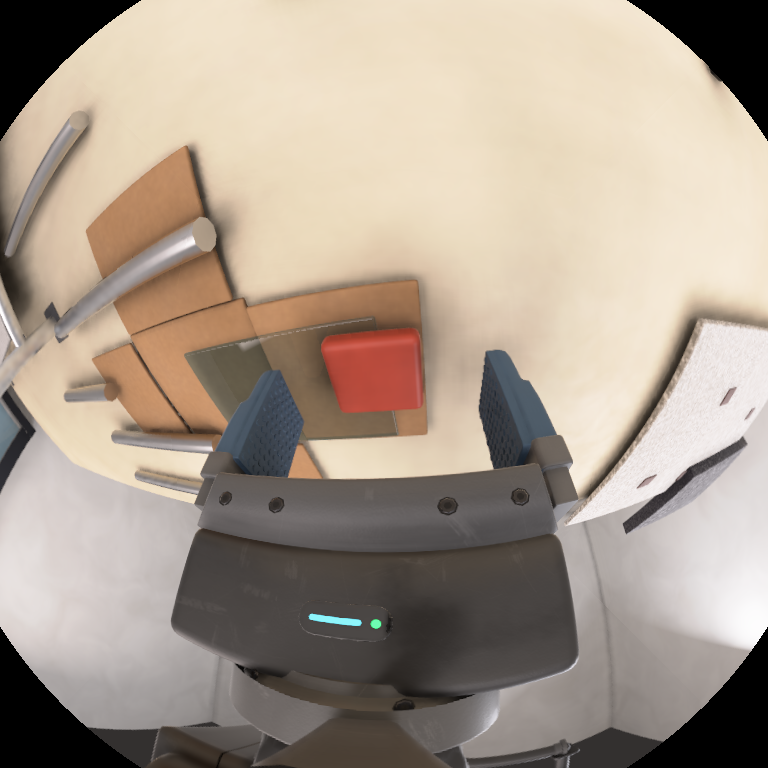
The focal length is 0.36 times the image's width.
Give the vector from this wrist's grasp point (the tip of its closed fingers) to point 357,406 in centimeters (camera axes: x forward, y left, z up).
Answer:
(1.9, 1.4, -0.9)

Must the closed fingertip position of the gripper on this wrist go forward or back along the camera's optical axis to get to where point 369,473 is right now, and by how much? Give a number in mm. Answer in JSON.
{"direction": "forward", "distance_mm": 105}

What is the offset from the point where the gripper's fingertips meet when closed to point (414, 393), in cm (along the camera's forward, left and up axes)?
(1.1, -1.6, -0.2)

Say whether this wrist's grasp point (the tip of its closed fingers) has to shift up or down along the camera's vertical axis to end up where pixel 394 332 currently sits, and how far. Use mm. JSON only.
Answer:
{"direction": "up", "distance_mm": 27}

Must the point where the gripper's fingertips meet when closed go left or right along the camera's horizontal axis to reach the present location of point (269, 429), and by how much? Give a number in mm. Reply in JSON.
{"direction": "left", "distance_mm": 49}

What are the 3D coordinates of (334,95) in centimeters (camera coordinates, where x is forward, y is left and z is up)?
(6.6, 2.0, 11.8)

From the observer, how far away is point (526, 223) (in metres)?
0.10

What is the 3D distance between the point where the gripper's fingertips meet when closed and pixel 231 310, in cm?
9.5

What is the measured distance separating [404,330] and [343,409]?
0.06m

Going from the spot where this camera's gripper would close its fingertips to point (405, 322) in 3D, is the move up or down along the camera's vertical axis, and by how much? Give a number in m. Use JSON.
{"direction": "up", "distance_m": 0.033}

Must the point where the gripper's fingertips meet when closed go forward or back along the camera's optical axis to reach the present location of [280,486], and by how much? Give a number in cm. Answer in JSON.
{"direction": "back", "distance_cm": 6.4}

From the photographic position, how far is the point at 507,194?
0.300ft

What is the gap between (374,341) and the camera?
124mm

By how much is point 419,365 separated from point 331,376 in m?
0.04

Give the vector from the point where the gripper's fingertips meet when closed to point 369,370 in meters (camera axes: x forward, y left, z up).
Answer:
(0.002, 0.007, 0.010)

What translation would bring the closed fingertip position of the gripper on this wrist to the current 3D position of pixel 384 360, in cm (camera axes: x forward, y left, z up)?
(-0.2, 0.0, 1.4)

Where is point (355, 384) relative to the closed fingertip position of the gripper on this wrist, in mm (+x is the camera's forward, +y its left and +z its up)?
(8, 14, 3)

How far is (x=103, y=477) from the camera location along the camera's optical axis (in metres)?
1.04

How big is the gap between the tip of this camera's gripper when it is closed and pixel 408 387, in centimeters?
1.5

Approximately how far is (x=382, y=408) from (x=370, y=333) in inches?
1.73
